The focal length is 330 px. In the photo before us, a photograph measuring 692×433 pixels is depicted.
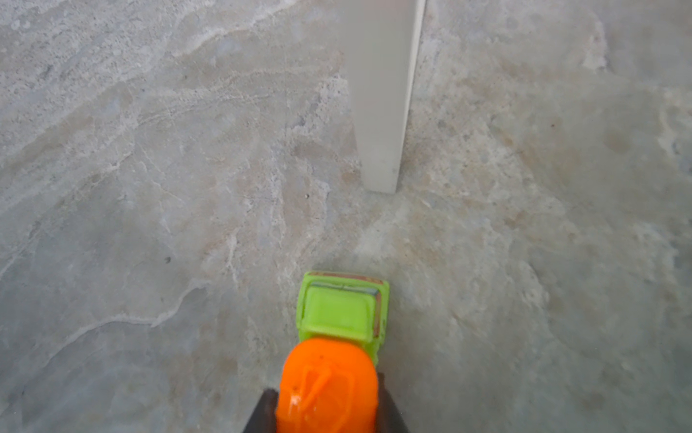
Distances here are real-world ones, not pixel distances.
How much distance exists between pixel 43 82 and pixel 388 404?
0.693 ft

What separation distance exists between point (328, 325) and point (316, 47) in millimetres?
114

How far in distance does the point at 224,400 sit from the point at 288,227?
63 millimetres

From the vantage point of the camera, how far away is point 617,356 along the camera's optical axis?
0.109 m

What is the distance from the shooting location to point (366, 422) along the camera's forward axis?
0.079 metres

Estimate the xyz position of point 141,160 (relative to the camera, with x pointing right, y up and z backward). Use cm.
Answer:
(-9.2, 2.3, -14.1)

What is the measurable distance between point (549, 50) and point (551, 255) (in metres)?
0.078

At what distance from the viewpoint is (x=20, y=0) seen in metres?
0.172

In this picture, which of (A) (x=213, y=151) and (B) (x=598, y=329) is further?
(A) (x=213, y=151)

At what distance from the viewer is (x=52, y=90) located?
15.5 cm

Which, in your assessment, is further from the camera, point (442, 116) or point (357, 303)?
point (442, 116)

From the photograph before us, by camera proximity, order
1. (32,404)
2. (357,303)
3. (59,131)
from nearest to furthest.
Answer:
(357,303) → (32,404) → (59,131)

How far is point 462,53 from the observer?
0.140 meters

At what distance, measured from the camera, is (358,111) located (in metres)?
0.075

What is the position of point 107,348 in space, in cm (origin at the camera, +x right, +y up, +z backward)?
(-9.4, -4.8, -12.1)

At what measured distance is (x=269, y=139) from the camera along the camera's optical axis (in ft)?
0.452

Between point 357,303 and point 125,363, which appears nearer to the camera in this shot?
point 357,303

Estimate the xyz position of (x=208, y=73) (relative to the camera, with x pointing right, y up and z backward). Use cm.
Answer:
(-6.5, 6.2, -14.9)

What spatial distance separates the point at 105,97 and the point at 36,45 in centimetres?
5.9

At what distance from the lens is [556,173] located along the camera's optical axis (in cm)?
12.5

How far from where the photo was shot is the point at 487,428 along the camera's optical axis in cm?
10.6

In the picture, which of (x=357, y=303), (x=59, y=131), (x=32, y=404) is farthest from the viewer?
(x=59, y=131)

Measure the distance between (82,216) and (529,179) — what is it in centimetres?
18.4
